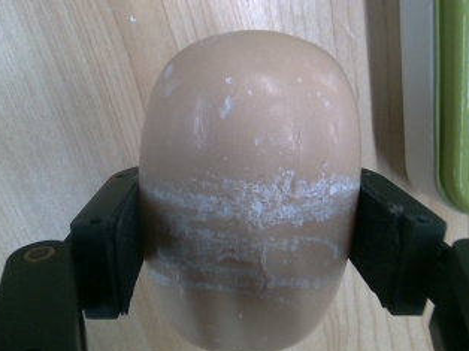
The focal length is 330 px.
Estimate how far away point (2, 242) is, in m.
0.146
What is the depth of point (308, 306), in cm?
7.3
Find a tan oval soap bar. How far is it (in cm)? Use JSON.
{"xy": [250, 148], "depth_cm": 6.1}
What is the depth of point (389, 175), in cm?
15.4
